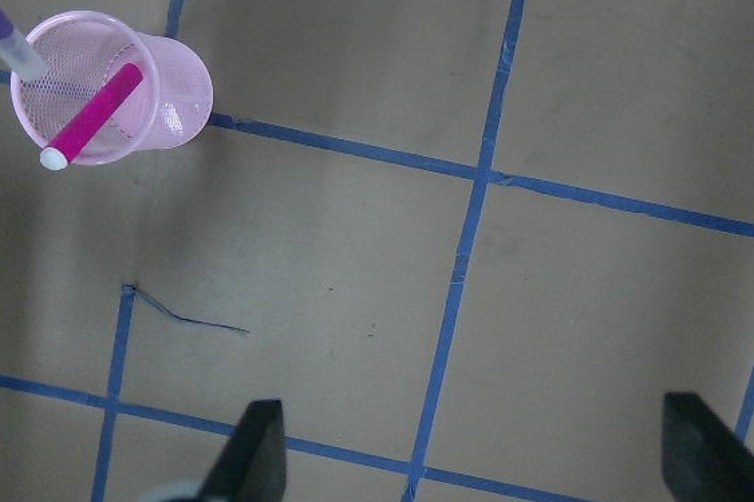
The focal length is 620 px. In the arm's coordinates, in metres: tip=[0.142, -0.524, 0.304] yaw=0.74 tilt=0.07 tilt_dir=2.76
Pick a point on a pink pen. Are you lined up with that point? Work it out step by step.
Pink pen: pixel (93, 114)
Where the gripper would land: (453, 242)
Gap right in the picture ≈ -0.210 m
Gap up in the picture ≈ 0.094 m
Picture right, in the arm's axes = (cos(yaw), sin(yaw)) = (cos(0.74), sin(0.74)) = (0.738, 0.674)
Picture up, in the arm's axes = (-sin(yaw), cos(yaw)) = (-0.674, 0.738)
Move = gap right × picture right + gap up × picture up = -0.210 × (0.738, 0.674) + 0.094 × (-0.674, 0.738) = (-0.218, -0.072) m
Target = tip + move = (0.142, -0.524) + (-0.218, -0.072) = (-0.076, -0.596) m
Distance to move = √((-0.218)² + (-0.072)²) = 0.230 m
Lined up (within 0.02 m)? 0.230 ≥ 0.02, so no
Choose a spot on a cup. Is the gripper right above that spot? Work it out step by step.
Cup: pixel (173, 93)
Where the gripper would land: (453, 242)
Gap right in the picture ≈ -0.170 m
Gap up in the picture ≈ 0.108 m
Picture right, in the arm's axes = (cos(yaw), sin(yaw)) = (cos(0.74), sin(0.74)) = (0.738, 0.674)
Picture up, in the arm's axes = (-sin(yaw), cos(yaw)) = (-0.674, 0.738)
Move = gap right × picture right + gap up × picture up = -0.170 × (0.738, 0.674) + 0.108 × (-0.674, 0.738) = (-0.198, -0.035) m
Target = tip + move = (0.142, -0.524) + (-0.198, -0.035) = (-0.056, -0.559) m
Distance to move = √((-0.198)² + (-0.035)²) = 0.201 m
Lined up (within 0.02 m)? 0.201 ≥ 0.02, so no
